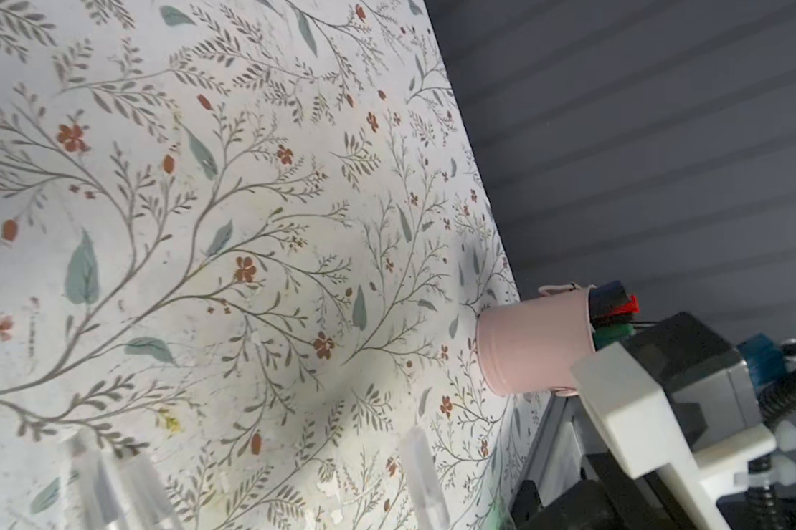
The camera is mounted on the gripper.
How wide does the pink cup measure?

11.2 cm

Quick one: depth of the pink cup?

47.3 cm

